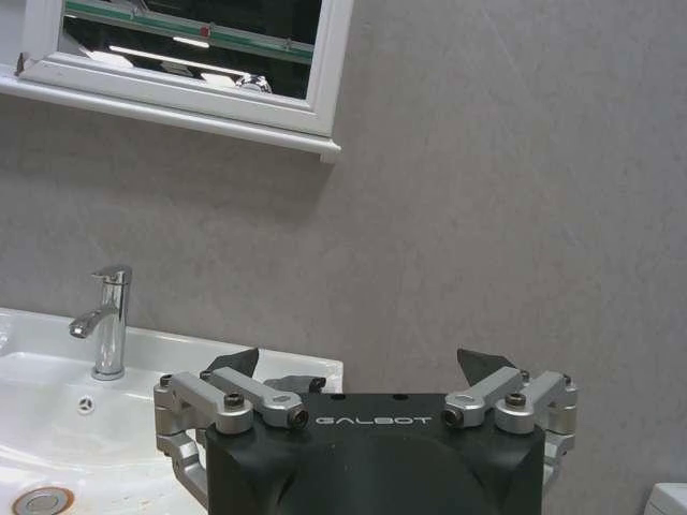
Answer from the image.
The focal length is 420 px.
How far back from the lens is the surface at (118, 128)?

approximately 71.4 centimeters

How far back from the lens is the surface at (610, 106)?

approximately 74.3 centimeters

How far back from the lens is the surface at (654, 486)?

approximately 79.8 centimeters

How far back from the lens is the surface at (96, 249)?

approximately 73.4 centimeters

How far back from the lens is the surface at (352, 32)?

approximately 72.2 centimeters

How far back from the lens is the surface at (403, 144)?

approximately 74.8 centimeters

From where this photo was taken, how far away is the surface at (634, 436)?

approximately 79.8 centimeters

